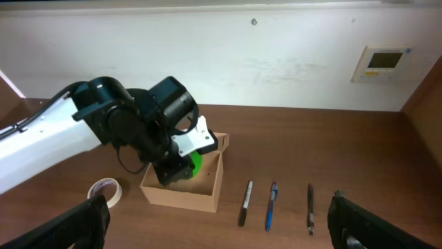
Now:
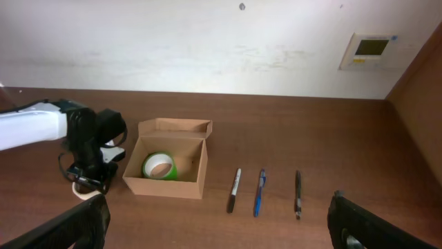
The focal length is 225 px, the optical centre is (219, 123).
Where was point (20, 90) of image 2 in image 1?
[40, 101]
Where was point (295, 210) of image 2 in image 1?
[308, 225]
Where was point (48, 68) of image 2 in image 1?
[68, 80]
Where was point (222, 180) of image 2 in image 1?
[234, 193]
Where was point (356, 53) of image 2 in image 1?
[369, 66]
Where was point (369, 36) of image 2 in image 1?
[382, 49]
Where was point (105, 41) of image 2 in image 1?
[121, 55]
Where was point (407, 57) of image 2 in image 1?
[423, 69]
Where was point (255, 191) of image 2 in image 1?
[266, 205]
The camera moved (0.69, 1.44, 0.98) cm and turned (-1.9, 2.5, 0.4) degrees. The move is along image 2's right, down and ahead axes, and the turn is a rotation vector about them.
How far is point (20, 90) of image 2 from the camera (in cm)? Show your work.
Same point in image 1: (40, 101)
Lens distortion: small
Without the rotation = (40, 101) rotated by (1.9, -2.5, -0.4) degrees = (22, 94)
Parallax in y = 94 − 90 = 4 px, too small to triangulate
Depth by eye ≈ 96.0 cm
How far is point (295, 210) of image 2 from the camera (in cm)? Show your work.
Same point in image 1: (308, 225)
Lens distortion: small
Without the rotation = (308, 225) rotated by (1.9, -2.5, -0.4) degrees = (296, 214)
Parallax in y = 214 − 210 = 4 px, too small to triangulate
Depth by eye ≈ 58.4 cm
